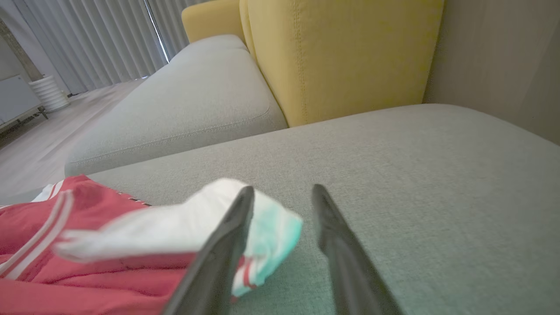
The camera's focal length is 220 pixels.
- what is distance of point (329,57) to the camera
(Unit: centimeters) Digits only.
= 38.9
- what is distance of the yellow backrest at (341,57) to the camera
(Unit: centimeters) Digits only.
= 39.0
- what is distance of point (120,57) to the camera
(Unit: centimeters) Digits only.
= 296.4
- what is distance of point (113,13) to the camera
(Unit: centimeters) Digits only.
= 267.2
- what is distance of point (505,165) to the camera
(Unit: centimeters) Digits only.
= 20.6
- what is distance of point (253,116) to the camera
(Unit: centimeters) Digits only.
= 51.2
